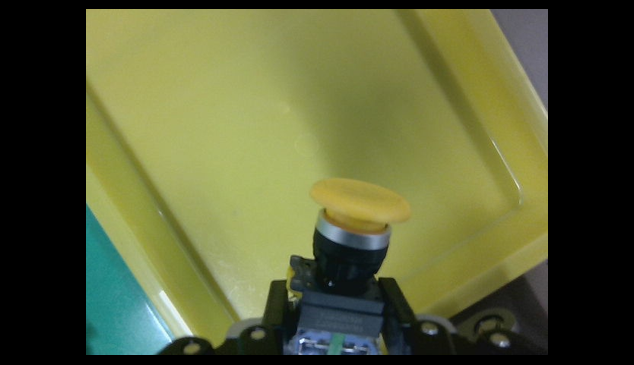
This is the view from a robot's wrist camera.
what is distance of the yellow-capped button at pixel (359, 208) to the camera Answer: 13.1 centimeters
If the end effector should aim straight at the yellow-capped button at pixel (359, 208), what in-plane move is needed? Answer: 0.8 centimeters to the right, 4.7 centimeters up
